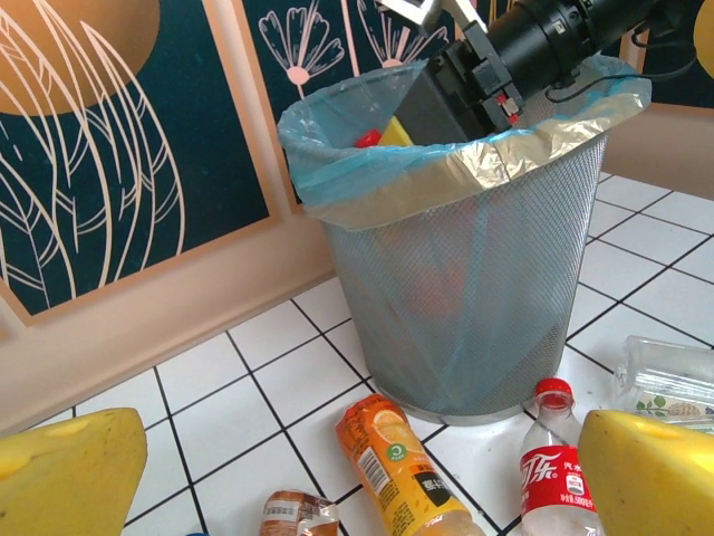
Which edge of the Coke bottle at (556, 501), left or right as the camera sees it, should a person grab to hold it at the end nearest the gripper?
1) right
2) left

2)

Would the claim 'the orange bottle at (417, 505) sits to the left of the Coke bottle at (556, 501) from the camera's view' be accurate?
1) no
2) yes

2)

